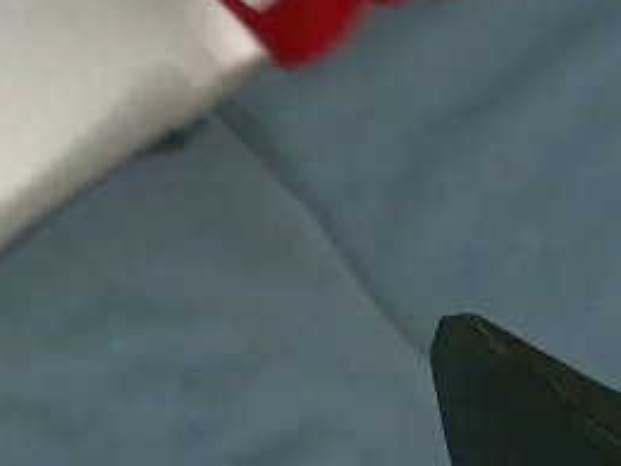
<question>What is the depth value of pixel (414, 378)?</question>
<answer>0.250 m</answer>
<question>camera to pixel (266, 48) longer than camera to pixel (466, 221)?</question>
<answer>no</answer>
<question>Is pixel (151, 237) located more distant from the camera compared to pixel (519, 330)?</question>
<answer>no</answer>
<question>How far does the camera sit from pixel (455, 8)?</question>
<answer>0.222 m</answer>
<question>depth of pixel (457, 271)</question>
<answer>0.243 m</answer>
<question>Taking depth into account, what's the distance between pixel (266, 48) and pixel (455, 8)?</question>
<answer>0.049 m</answer>
